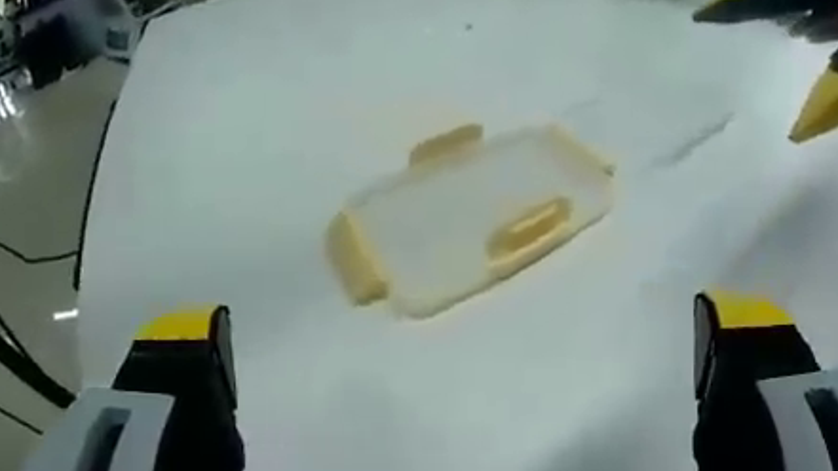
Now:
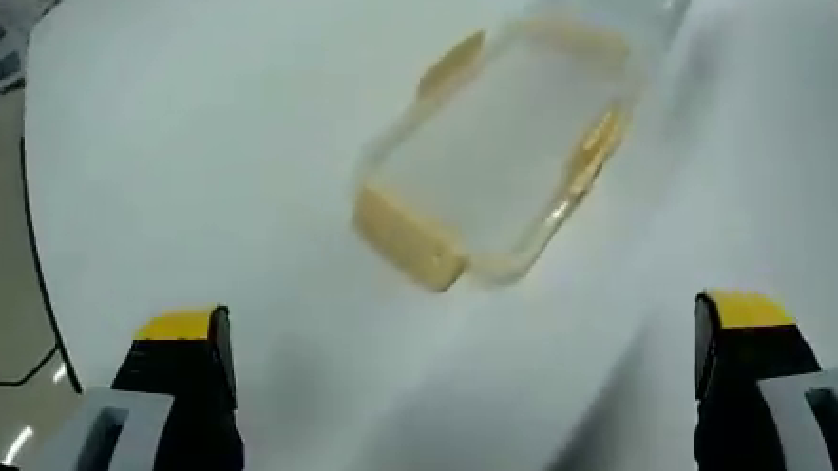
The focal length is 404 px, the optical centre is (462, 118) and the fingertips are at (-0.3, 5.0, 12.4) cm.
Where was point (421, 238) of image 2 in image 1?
[363, 266]
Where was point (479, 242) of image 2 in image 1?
[404, 282]
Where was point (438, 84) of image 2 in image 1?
[431, 157]
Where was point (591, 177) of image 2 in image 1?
[526, 261]
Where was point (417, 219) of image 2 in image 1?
[366, 252]
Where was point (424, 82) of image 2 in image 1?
[416, 152]
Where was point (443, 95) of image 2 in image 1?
[435, 168]
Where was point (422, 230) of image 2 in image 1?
[367, 261]
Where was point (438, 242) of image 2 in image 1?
[373, 272]
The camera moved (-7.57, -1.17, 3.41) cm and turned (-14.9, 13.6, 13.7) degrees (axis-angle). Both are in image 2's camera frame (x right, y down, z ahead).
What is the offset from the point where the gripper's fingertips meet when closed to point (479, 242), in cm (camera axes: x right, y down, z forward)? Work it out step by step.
Same point in image 1: (404, 282)
Lens distortion: small
Corrected for the turn = (404, 282) rotated by (14.9, -13.6, -13.7) degrees = (338, 195)
Disparity in x = 338 - 479 = -141 px
Pixels from centre = 338 - 462 = -124 px
Depth = (focal length · move right - pixels from centre · move ahead) / disparity = (404 · (-7.57) - (-124) · 3.41) / (-141) = (-3058.28 - (-422.84)) / (-141) = -2635.44 / (-141) = 18.7 cm
Right of the camera ≈ 0.8 cm
Down from the camera ≈ 5.9 cm
Offset = (right, down, depth) - fingertips = (0.8, 5.9, 18.7) - (-0.3, 5.0, 12.4) = (1.1, 0.9, 6.3) cm
Between the fingers? no
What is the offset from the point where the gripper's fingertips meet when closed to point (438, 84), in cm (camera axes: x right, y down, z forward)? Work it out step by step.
Same point in image 1: (431, 157)
Lens distortion: small
Corrected for the turn = (431, 157) rotated by (14.9, -13.6, -13.7) degrees = (329, 70)
Disparity in x = 329 - 438 = -109 px
Pixels from centre = 329 - 462 = -133 px
Depth = (focal length · move right - pixels from centre · move ahead) / disparity = (404 · (-7.57) - (-133) · 3.41) / (-109) = (-3058.28 - (-453.53)) / (-109) = -2604.75 / (-109) = 23.9 cm
Right of the camera = (x - centre x) · depth / focal length = (438 - 462) · 23.9 / 404 = -1.4 cm
Down from the camera = (y - centre y) · depth / focal length = (84 - 118) · 23.9 / 404 = -2.0 cm
Offset = (right, down, depth) - fingertips = (-1.4, -2.0, 23.9) - (-0.3, 5.0, 12.4) = (-1.1, -7.0, 11.5) cm
Between the fingers? no
